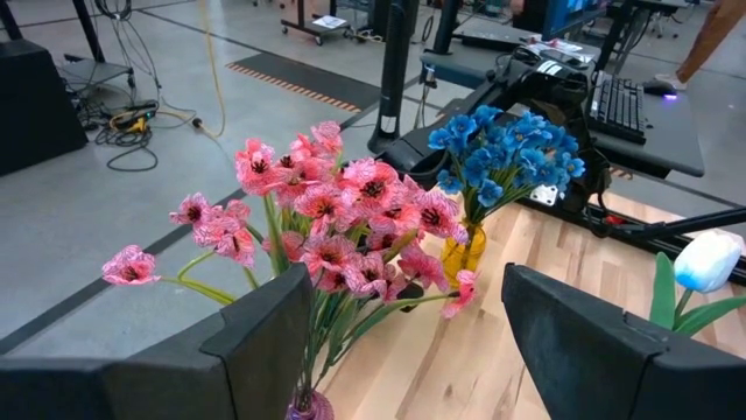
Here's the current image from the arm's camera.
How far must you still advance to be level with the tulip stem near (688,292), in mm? Roughly 160 millimeters ahead of the tips.
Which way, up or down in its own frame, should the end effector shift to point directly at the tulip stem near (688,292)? The gripper should go down.
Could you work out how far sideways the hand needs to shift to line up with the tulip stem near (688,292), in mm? For the tulip stem near (688,292): 235 millimeters right.
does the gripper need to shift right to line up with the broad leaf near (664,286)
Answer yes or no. yes
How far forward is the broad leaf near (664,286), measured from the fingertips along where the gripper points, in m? 0.167 meters forward.
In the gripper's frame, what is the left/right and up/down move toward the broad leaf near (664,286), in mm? Move the gripper 222 millimeters right and 102 millimeters down.
